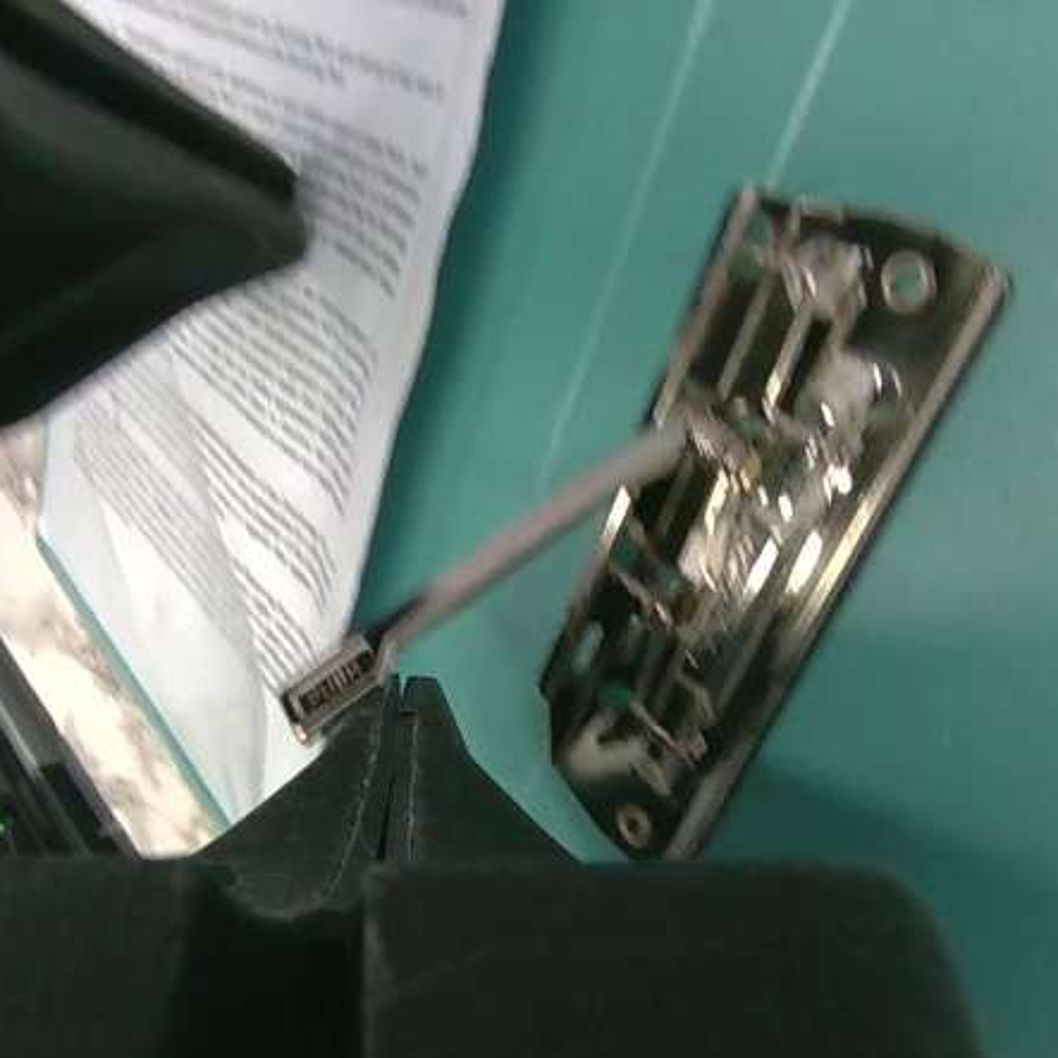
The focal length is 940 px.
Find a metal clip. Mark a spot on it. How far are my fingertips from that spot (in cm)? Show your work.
Where the fingertips would meet: at (405, 702), depth ≈ 14.9 cm
Metal clip: at (837, 321), depth ≈ 11.6 cm
Forward = object depth - fingertip depth = 11.6 - 14.9 = -3.3 cm
Right of the fingertips ≈ 5.5 cm
Down from the fingertips ≈ -5.2 cm
Total distance = sqrt(forward^2 + right^2 + down^2) = sqrt((-3.3)^2 + 5.5^2 + (-5.2)^2) = 8.3 cm
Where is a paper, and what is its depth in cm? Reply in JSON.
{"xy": [216, 466], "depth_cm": 24.8}
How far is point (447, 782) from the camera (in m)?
0.099
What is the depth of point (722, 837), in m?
0.140
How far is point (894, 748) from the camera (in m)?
0.119
